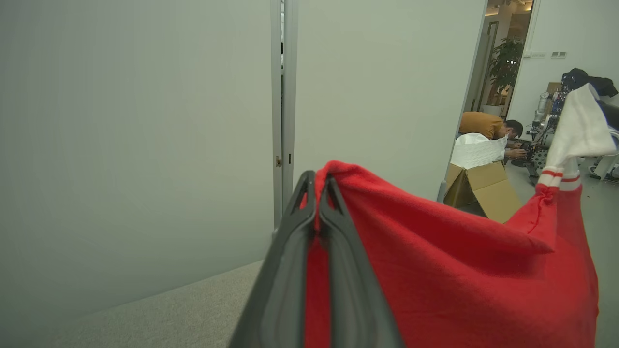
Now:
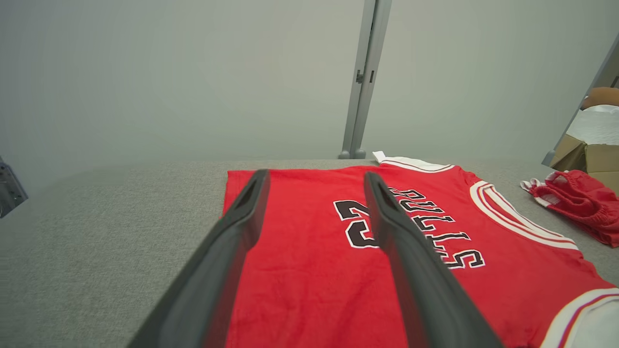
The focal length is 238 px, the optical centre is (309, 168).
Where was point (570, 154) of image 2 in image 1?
[457, 179]
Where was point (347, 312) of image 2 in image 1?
out of view
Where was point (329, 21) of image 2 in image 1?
[241, 122]
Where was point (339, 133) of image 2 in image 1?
[269, 214]
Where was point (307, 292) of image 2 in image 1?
out of view
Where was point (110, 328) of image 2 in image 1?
out of view
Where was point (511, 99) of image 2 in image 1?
[404, 152]
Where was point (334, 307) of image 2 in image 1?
out of view
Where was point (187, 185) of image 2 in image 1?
out of view
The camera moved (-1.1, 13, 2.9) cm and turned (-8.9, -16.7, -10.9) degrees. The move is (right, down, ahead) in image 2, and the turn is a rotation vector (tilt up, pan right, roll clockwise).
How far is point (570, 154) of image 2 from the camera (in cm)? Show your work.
In image 1: (457, 179)
Lens distortion: too large to triangulate
Estimated depth ≈ 98.8 cm
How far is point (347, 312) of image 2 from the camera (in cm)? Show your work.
In image 1: out of view, so can't triangulate
Estimated depth ≈ 19.0 cm
